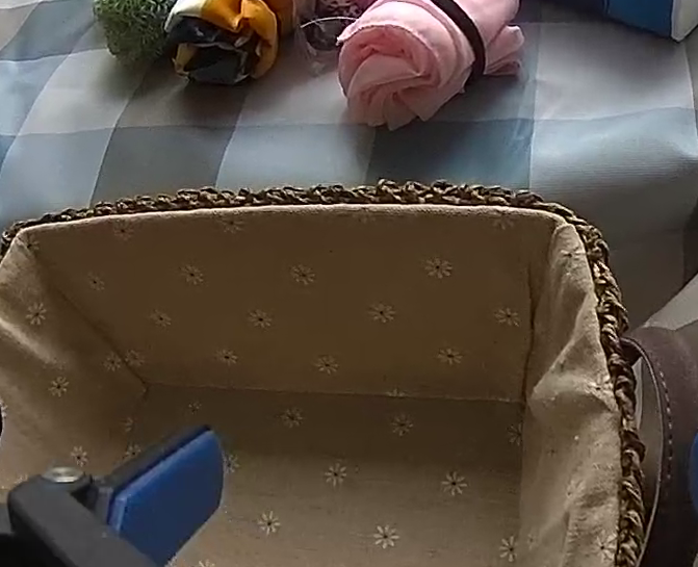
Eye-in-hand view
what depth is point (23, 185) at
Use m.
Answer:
Point (23, 185) appears at a camera distance of 0.342 metres.
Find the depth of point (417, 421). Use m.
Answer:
Measured from the camera, point (417, 421) is 0.303 metres away.
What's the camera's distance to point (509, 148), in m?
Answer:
In camera coordinates, point (509, 148) has a depth of 0.282 metres.
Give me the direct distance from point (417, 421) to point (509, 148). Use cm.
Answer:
The distance of point (417, 421) from point (509, 148) is about 11.2 centimetres.
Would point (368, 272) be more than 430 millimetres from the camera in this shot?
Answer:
nope
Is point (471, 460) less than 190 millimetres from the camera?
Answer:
nope
